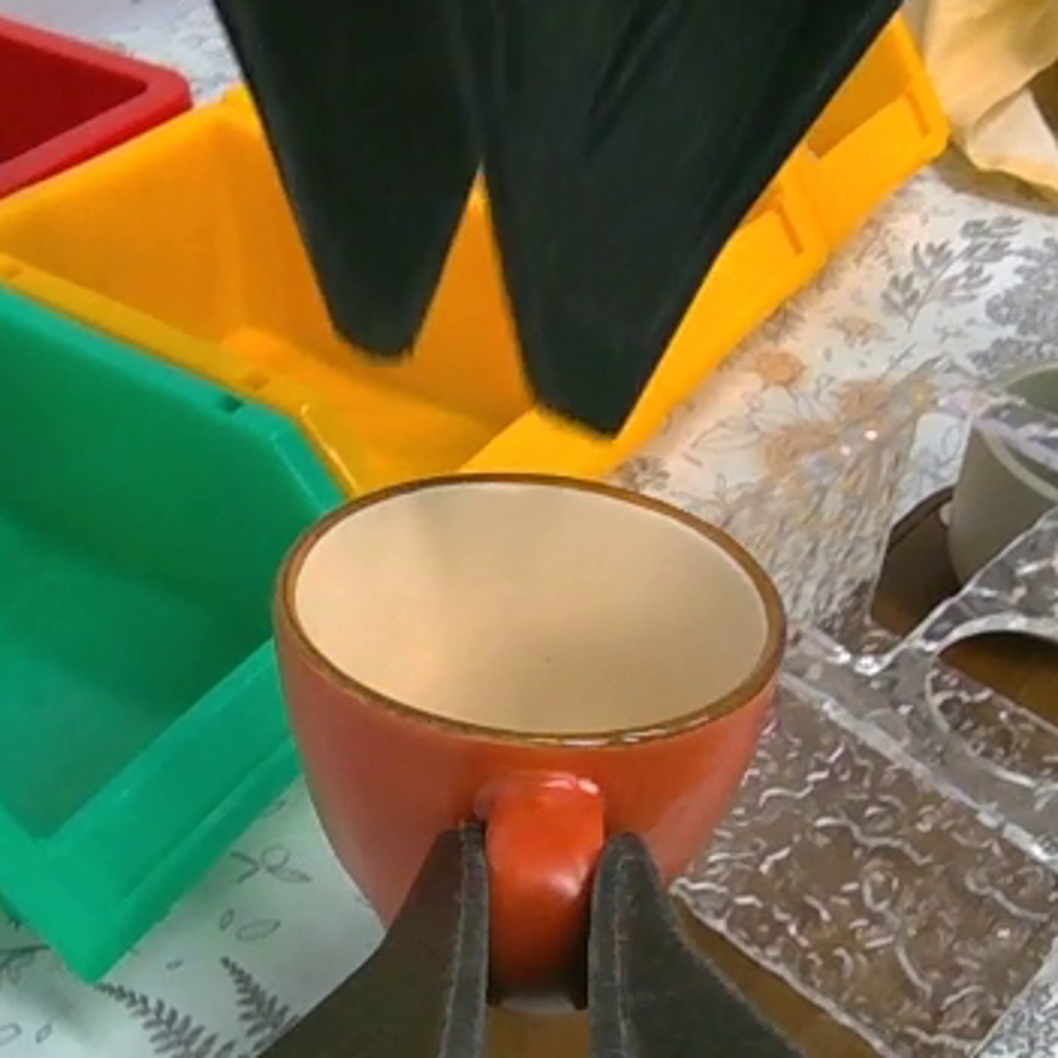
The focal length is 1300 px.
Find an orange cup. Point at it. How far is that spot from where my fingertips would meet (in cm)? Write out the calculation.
Where the fingertips would meet: at (550, 859), depth ≈ 14.9 cm
Orange cup: at (532, 628), depth ≈ 18.0 cm
Ahead = object depth - fingertip depth = 18.0 - 14.9 = 3.1 cm
Right of the fingertips ≈ -0.3 cm
Down from the fingertips ≈ -2.8 cm
Straight-line distance = √(ahead² + right² + down²) = √(3.1² + (-0.3)² + (-2.8)²) = 4.2 cm
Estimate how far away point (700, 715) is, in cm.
14.5
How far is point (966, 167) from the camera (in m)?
0.583
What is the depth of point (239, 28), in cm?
18.3
